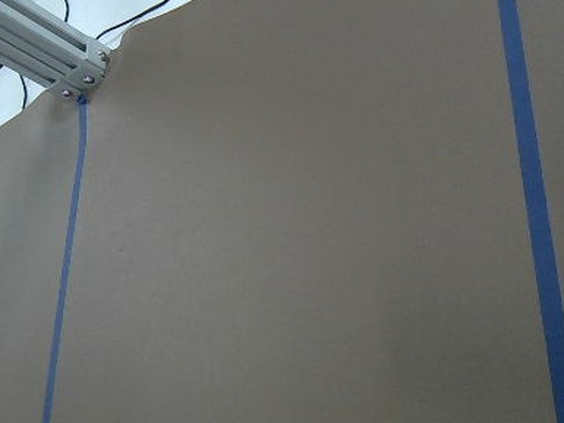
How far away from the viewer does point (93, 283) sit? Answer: 543 millimetres.
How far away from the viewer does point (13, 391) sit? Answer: 565 millimetres.
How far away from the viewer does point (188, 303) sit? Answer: 461 millimetres.
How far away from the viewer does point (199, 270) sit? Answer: 465 millimetres.
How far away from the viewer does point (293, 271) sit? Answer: 408 millimetres.
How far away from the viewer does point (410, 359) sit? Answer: 335 millimetres.
